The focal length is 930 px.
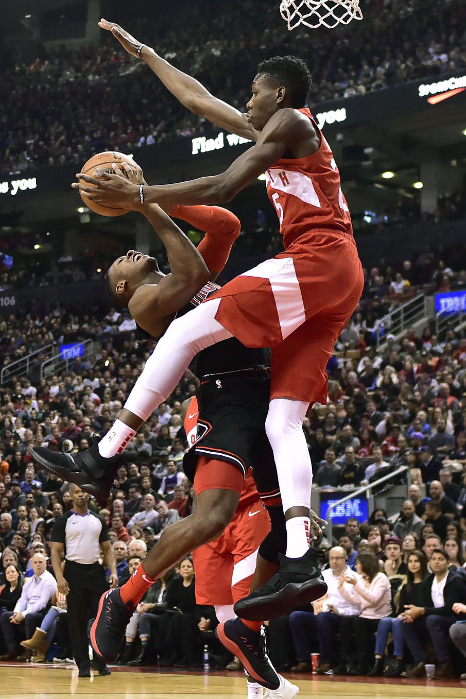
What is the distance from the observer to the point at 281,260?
13.2ft

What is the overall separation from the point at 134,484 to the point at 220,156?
13719 mm

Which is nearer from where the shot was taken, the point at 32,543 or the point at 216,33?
the point at 32,543

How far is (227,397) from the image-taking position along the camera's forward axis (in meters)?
4.32

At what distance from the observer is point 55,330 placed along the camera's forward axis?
1043 inches

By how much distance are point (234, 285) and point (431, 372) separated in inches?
489

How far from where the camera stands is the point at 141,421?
4244mm

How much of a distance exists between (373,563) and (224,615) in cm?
370

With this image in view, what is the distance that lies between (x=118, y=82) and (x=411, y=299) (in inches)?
555

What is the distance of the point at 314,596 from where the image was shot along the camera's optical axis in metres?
3.77

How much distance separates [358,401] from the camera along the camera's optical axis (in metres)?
15.1

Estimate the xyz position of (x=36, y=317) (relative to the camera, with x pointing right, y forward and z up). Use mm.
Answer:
(-5919, 27854, 961)

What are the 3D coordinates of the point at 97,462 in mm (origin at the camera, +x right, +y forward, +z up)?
(-607, 4139, -504)

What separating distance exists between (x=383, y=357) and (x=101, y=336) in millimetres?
9792

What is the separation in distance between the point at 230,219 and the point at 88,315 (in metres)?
22.5

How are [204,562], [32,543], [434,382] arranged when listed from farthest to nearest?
[434,382] > [32,543] > [204,562]

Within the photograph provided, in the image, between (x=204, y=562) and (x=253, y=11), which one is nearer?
(x=204, y=562)

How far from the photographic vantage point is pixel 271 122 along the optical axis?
4.02 metres

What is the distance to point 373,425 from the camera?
1448 centimetres

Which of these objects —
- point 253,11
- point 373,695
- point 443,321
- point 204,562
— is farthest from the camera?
point 253,11

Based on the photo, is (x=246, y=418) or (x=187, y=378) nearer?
(x=246, y=418)

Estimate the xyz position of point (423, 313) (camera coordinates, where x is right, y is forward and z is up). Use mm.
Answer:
(4165, 20255, 788)

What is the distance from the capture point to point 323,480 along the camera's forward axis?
12994 mm
